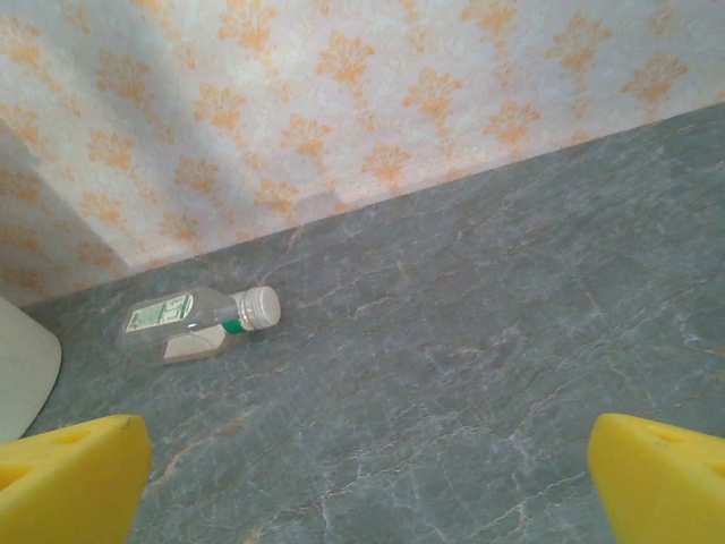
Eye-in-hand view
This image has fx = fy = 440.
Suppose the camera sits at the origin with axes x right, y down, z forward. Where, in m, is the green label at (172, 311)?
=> (-0.191, 0.042, 0.435)
